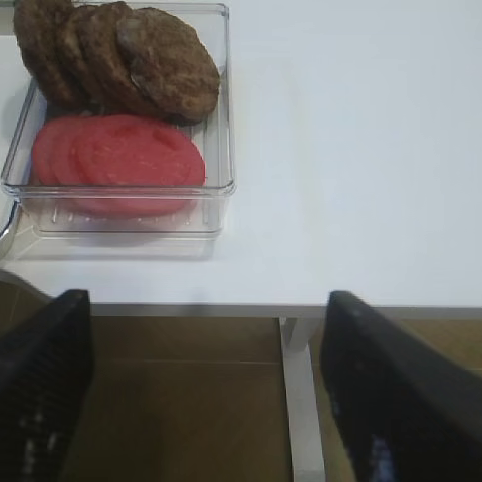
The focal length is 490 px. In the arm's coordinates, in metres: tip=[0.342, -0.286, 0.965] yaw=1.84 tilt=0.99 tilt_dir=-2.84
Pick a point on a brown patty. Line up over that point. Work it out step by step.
Brown patty: at (173, 67)
Spot straight below the gripper: (218, 449)
Gap right in the picture: about -0.030 m
Gap up in the picture: about 0.245 m
Picture right, in the arm's axes = (cos(yaw), sin(yaw)) = (cos(1.84), sin(1.84)) = (-0.266, 0.964)
Picture up, in the arm's axes = (-sin(yaw), cos(yaw)) = (-0.964, -0.266)
Move = gap right * picture right + gap up * picture up = -0.030 * (-0.266, 0.964) + 0.245 * (-0.964, -0.266) = (-0.228, -0.094) m
New position = tip + move = (0.342, -0.286) + (-0.228, -0.094) = (0.114, -0.380) m
Length of the move = sqrt((-0.228)^2 + (-0.094)^2) = 0.247 m
Lined up before the move (within 0.02 m)? 0.247 >= 0.02, so no
